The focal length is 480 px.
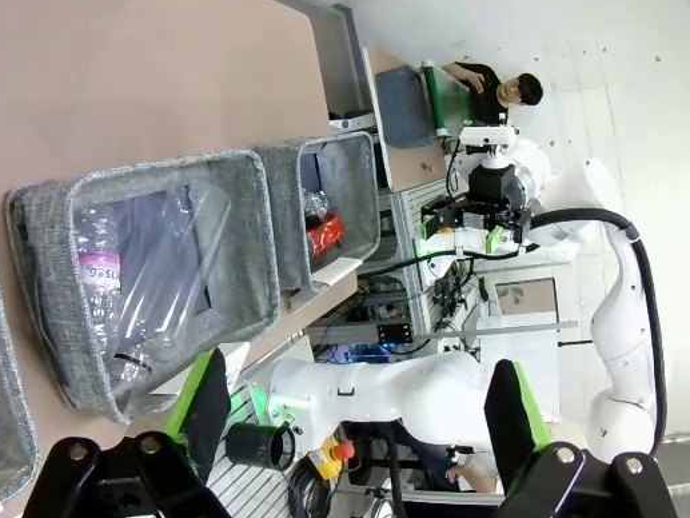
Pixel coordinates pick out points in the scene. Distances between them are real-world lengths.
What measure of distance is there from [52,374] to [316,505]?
0.683 meters

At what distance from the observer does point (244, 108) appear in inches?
25.70

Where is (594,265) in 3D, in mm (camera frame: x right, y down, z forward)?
(1206, 25, 2118)

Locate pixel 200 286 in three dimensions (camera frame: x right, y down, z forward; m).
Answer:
(-0.166, 0.031, 0.536)

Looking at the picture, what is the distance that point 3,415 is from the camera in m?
0.283

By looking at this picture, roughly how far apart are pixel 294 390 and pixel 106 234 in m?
0.466

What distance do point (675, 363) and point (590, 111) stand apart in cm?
145.6

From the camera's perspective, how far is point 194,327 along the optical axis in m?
0.519

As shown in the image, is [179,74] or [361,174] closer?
[179,74]

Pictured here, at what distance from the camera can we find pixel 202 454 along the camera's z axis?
10.9 centimetres

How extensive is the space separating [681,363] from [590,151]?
1309 mm

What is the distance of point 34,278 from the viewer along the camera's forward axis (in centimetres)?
33.5

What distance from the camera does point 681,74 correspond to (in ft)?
5.700

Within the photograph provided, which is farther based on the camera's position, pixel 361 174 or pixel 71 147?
pixel 361 174

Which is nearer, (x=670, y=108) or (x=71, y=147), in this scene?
(x=71, y=147)

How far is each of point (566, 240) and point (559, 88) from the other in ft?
5.414

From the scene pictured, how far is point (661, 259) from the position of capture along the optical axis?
2.043 meters

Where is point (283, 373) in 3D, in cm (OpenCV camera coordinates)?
(-10.6, 19.7, 81.1)

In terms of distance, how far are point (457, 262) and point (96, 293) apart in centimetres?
134.6

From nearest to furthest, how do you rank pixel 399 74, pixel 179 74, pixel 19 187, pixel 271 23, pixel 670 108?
pixel 19 187 → pixel 179 74 → pixel 271 23 → pixel 399 74 → pixel 670 108

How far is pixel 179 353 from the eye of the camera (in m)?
0.486

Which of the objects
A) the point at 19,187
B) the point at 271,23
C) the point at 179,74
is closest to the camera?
the point at 19,187

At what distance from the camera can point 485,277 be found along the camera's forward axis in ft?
6.453
